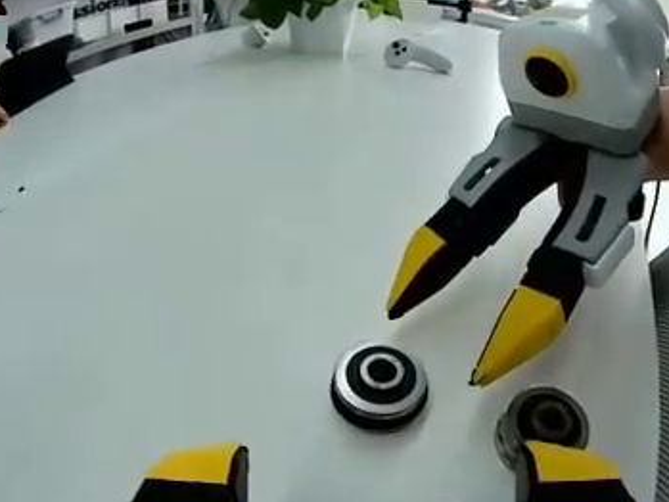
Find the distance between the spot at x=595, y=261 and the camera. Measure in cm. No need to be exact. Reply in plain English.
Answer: The camera sees the spot at x=595, y=261 at a depth of 15 centimeters.
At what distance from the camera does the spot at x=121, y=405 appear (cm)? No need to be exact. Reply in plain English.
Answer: The spot at x=121, y=405 is at a depth of 18 centimeters.
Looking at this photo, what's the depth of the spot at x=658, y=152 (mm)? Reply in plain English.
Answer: Relative to the camera, the spot at x=658, y=152 sits at a depth of 172 millimeters.
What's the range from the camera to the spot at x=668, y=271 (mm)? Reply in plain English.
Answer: From the viewpoint of this photo, the spot at x=668, y=271 is 251 millimeters away.
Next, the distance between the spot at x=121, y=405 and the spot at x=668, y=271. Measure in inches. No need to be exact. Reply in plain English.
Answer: The vector from the spot at x=121, y=405 to the spot at x=668, y=271 has a length of 16 inches.
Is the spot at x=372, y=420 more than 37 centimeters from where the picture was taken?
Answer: no
